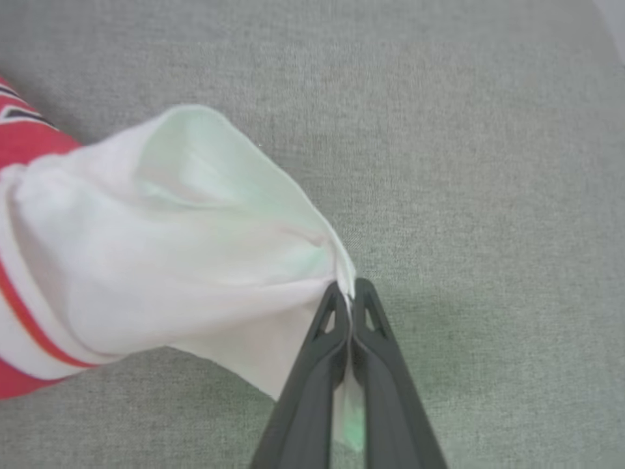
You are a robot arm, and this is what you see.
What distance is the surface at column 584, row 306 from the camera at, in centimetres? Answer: 16.5 cm
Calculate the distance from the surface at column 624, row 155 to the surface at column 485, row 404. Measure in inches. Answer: 7.9 in
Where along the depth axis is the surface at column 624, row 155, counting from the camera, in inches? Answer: 8.0 in
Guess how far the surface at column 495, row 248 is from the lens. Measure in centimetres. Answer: 16.6 cm
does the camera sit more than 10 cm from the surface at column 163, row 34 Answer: yes
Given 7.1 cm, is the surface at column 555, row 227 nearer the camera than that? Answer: no
